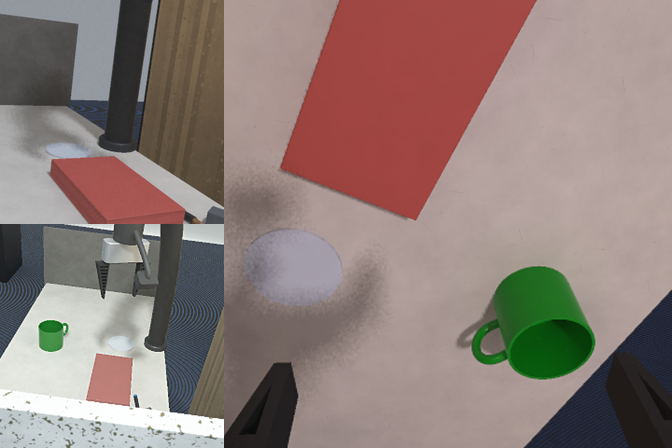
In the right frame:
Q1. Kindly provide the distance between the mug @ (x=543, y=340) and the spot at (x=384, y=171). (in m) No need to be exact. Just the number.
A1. 0.27

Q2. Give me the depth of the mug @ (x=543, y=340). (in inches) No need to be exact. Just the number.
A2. 21

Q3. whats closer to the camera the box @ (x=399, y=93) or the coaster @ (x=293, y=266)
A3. box

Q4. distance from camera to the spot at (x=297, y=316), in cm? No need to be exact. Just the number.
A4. 52

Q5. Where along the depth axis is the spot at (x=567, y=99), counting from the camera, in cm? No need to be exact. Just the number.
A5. 42

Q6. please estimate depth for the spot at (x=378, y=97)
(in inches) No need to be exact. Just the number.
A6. 15

